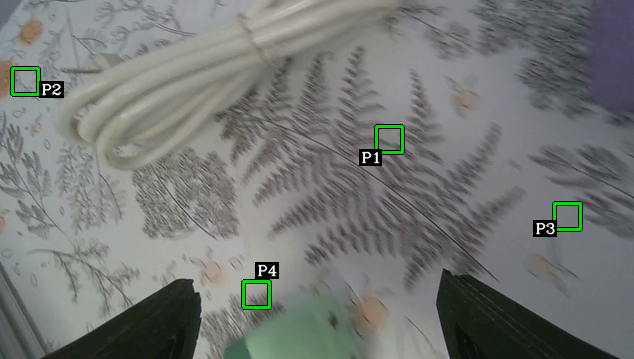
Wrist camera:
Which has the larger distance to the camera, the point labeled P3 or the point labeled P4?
the point labeled P4

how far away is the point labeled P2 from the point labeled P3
32.5 centimeters

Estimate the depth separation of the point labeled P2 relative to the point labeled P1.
7.4 centimeters

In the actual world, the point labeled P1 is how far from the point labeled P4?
9.6 centimeters

